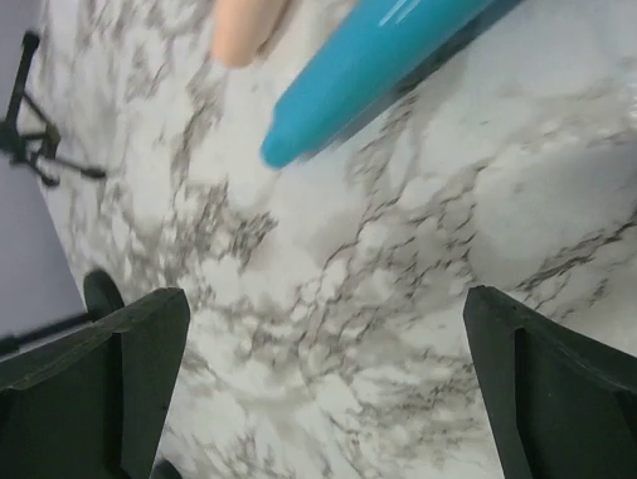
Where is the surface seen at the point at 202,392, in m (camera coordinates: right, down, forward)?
(-0.113, 0.149, 0.490)

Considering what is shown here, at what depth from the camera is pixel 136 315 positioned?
119 millimetres

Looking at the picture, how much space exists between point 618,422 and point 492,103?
14.4 cm

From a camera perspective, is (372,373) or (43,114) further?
(43,114)

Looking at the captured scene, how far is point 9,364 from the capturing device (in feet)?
0.30

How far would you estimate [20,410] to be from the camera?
0.07m

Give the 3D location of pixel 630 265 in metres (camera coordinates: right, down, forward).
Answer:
(0.106, 0.009, 0.162)

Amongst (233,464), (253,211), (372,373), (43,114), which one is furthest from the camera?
(43,114)

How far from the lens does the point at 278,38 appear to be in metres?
0.27

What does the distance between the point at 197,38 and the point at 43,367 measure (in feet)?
0.93

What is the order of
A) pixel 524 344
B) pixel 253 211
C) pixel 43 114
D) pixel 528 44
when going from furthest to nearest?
pixel 43 114
pixel 253 211
pixel 528 44
pixel 524 344

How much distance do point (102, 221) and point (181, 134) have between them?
0.25 m

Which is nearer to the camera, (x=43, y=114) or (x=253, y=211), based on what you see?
(x=253, y=211)

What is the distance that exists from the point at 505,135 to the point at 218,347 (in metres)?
0.32

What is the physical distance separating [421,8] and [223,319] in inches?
12.10

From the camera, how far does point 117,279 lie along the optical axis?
1.949 feet

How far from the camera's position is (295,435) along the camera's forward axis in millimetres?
372

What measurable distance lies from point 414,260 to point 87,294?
0.54 m

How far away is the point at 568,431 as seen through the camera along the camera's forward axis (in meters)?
0.08

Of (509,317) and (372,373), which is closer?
(509,317)

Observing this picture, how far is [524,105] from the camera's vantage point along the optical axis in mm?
175

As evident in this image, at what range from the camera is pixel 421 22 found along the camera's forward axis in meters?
0.16

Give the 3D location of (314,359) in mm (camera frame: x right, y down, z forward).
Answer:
(-3, 78, 325)
